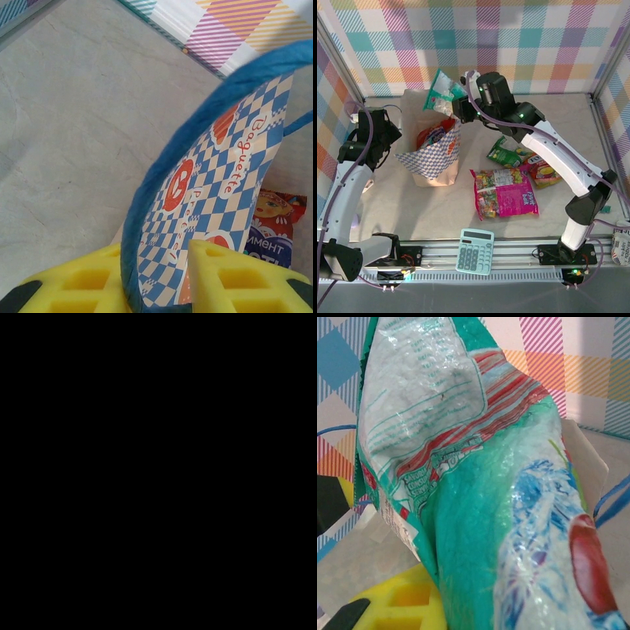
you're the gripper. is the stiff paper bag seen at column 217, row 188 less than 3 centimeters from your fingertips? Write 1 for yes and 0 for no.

0

